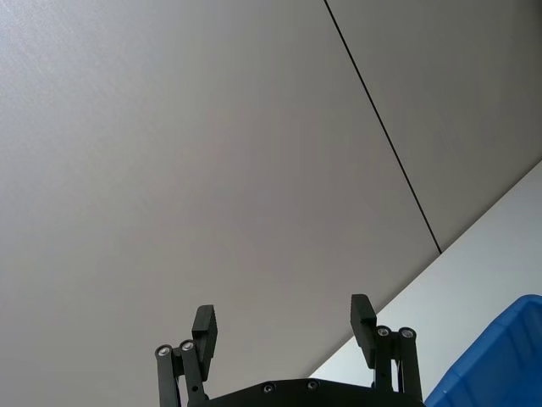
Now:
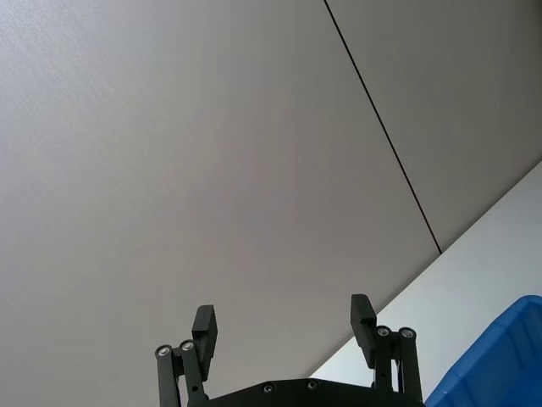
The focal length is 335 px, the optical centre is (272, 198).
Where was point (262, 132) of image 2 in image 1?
[262, 132]
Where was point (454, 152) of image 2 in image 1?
[453, 152]
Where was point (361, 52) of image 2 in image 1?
[360, 52]
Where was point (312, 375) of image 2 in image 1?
[311, 374]
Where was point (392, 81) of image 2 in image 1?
[392, 81]
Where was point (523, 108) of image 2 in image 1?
[523, 108]
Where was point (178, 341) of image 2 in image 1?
[178, 341]
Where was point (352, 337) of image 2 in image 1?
[352, 336]
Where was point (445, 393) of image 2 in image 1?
[444, 392]
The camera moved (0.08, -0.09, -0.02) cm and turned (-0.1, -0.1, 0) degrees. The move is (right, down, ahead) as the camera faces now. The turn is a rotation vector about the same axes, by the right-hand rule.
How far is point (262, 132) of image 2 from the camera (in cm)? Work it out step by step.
Same point in image 1: (262, 132)
Lens distortion: small
Without the rotation = (262, 132) rotated by (0.1, 0.1, 0) degrees = (263, 131)
Disparity in x = 263 - 262 = 1 px, too small to triangulate
Depth ~ 44.4 cm
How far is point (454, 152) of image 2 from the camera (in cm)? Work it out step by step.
Same point in image 1: (453, 152)
Lens distortion: small
Without the rotation = (453, 152) rotated by (0.1, 0.1, 0) degrees = (454, 151)
Disparity in y = 151 - 152 = -1 px, too small to triangulate
Depth ~ 57.9 cm
